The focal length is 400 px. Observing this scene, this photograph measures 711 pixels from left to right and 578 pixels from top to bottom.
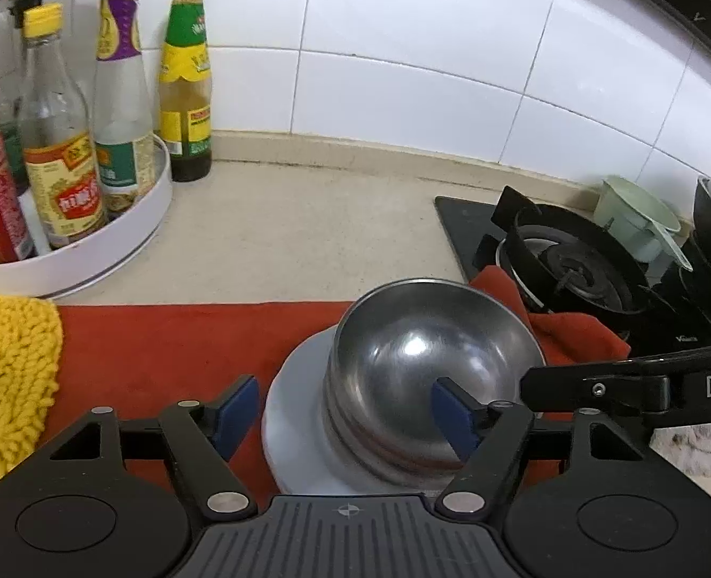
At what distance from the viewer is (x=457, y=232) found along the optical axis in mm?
489

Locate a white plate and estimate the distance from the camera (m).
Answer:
[296, 411], 0.247 m

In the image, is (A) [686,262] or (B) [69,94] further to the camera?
(A) [686,262]

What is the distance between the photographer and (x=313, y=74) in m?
0.475

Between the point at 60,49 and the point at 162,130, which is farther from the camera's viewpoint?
the point at 162,130

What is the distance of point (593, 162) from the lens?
23.52 inches

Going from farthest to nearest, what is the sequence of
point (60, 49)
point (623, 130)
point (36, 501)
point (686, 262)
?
point (623, 130) → point (686, 262) → point (60, 49) → point (36, 501)

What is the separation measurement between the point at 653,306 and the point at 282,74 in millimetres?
546

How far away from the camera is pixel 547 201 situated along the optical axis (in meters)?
0.630

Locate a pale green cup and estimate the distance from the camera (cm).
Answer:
(633, 219), 49.2 cm

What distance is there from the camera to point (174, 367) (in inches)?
11.26

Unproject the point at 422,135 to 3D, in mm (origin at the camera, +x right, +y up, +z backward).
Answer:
(100, 226, -553)

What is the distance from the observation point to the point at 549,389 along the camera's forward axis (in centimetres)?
18.2

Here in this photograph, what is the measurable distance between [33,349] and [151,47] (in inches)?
15.94

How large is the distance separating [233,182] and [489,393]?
1.386 ft

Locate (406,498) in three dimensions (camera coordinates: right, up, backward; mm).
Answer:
(9, -36, -62)

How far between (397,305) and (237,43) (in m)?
0.426

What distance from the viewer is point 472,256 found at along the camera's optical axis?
457 mm

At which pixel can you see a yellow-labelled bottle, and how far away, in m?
(185, 85), 0.385 m

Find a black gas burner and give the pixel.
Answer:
[571,264]

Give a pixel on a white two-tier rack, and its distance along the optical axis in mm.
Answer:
[83, 272], 307 mm

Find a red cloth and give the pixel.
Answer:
(163, 347)

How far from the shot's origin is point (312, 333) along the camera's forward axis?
33.5 cm
